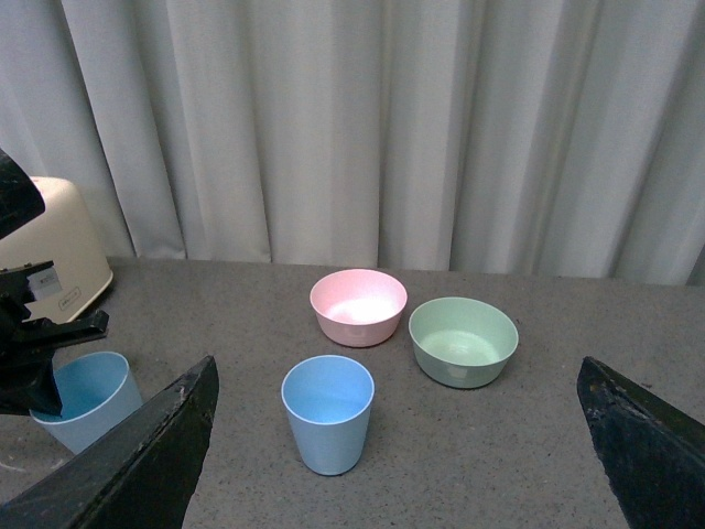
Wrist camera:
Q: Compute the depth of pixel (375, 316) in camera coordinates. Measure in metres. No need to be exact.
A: 0.58
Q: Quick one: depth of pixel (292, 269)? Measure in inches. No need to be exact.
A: 27
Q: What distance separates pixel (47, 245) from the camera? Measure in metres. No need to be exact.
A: 0.52
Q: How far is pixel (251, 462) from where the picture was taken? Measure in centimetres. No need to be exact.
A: 40
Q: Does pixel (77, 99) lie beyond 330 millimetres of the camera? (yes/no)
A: yes
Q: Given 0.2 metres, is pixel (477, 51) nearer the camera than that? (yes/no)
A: no
